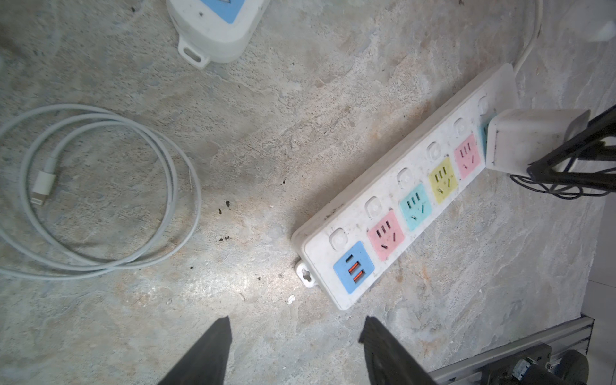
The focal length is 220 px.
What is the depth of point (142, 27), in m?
0.14
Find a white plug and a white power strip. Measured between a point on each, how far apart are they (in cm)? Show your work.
White plug: at (46, 178), depth ≈ 12.4 cm
White power strip: at (354, 238), depth ≈ 18.2 cm
Difference across the image ≈ 19.7 cm
Depth difference = 18.2 − 12.4 = 5.8 cm
Straight-line distance = √(difference across the image² + depth difference²) = √(19.7² + 5.8²) = 20.5 cm
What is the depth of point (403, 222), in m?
0.20
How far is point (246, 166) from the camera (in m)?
0.17
